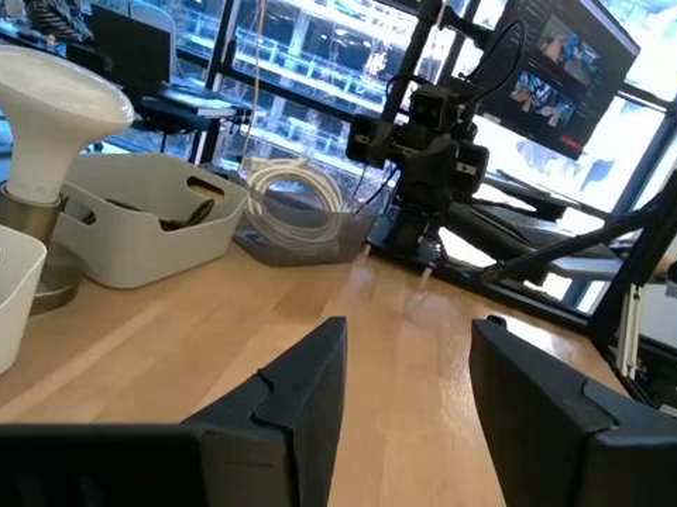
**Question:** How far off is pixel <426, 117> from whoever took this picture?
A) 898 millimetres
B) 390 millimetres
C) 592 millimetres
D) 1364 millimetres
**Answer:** C

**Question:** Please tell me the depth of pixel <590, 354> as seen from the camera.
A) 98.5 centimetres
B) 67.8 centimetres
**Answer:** B

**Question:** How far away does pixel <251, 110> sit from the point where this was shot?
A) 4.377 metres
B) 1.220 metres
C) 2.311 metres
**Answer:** C

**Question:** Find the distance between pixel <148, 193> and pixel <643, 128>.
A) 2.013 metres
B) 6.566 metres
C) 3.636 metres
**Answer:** C

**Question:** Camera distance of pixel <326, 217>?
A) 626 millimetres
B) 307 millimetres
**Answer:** A

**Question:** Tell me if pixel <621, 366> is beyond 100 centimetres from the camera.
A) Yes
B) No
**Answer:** B

